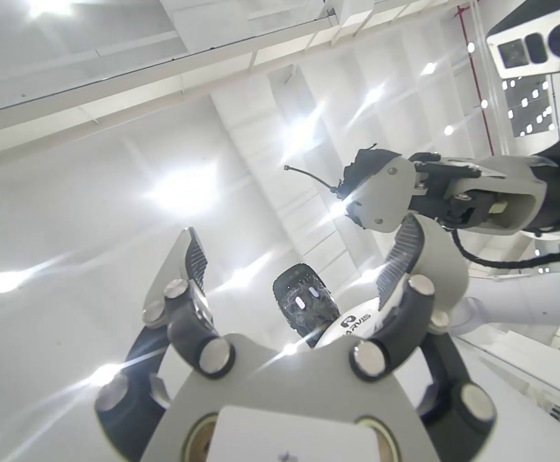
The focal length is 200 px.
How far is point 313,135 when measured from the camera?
2.821m

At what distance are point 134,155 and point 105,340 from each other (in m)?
1.939

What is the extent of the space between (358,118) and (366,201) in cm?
350.3

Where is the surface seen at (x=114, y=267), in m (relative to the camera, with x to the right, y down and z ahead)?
(-1.720, 0.363, 2.295)

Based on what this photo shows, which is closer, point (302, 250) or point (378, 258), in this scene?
point (302, 250)

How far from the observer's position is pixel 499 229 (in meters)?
0.163

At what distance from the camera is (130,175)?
7.388ft

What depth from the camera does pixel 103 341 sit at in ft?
7.504

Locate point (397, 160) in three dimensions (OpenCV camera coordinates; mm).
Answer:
(107, -65, 170)

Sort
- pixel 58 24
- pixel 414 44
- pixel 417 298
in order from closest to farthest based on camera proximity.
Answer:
pixel 417 298 → pixel 58 24 → pixel 414 44

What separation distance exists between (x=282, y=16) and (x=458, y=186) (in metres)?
3.477

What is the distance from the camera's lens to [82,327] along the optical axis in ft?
7.282

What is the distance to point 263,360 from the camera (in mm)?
67

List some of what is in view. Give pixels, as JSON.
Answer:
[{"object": "zip tie", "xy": [309, 174]}]

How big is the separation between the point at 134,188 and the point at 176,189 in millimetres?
407

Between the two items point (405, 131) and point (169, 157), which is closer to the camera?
point (169, 157)

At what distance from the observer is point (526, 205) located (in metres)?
0.144

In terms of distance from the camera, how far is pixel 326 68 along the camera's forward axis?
2.736 m
